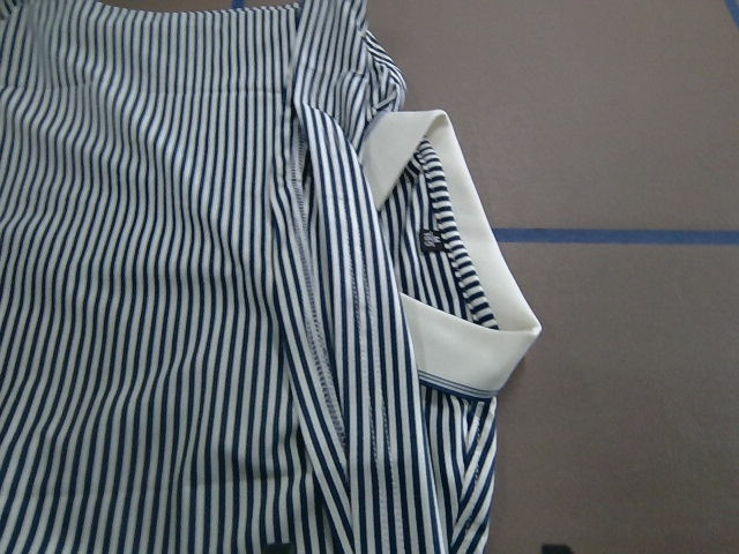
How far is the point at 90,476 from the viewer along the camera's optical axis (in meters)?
0.246

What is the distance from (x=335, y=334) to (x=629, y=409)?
0.504 ft

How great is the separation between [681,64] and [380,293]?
0.309 m

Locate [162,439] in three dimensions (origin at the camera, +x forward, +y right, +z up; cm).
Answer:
(25.6, -10.0, -7.9)

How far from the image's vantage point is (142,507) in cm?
24.2

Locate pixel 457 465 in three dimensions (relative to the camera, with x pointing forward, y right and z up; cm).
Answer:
(25.0, 4.1, -8.9)

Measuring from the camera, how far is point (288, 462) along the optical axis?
0.828ft

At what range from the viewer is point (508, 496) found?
0.249 meters

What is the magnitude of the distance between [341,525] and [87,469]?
12.1cm

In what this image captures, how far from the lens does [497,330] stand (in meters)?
0.272

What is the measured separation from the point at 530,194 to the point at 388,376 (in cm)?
15.5

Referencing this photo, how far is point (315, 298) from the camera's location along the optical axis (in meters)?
0.281

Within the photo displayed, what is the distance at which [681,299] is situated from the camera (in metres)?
0.301

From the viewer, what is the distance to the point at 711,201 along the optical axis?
1.103ft

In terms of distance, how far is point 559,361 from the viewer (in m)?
0.282

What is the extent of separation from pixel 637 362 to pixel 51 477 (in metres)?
0.294

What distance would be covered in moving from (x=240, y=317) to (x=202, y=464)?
7.6cm

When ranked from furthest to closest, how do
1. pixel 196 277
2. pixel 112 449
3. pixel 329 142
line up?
pixel 329 142 > pixel 196 277 > pixel 112 449

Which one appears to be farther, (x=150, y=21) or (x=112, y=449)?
(x=150, y=21)

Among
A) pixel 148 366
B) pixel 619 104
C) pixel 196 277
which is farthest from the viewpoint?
pixel 619 104

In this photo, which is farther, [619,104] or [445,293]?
[619,104]

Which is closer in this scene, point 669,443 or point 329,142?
point 669,443

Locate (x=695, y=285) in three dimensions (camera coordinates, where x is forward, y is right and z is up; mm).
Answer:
(306, 187, -6)
